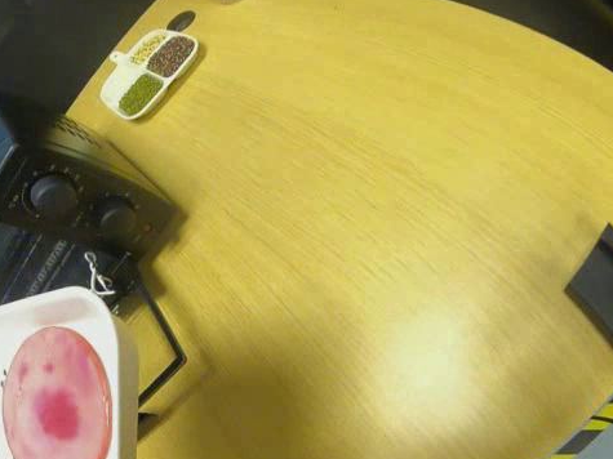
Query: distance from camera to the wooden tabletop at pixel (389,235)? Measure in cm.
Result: 27 cm
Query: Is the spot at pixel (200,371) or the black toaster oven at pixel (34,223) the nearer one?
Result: the black toaster oven at pixel (34,223)
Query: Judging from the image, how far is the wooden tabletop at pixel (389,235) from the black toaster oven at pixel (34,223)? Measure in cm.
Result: 26 cm
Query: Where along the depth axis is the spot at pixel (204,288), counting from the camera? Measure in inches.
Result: 14 in
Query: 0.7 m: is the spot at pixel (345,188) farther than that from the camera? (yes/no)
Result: no
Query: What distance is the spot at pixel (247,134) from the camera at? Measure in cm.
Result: 40 cm
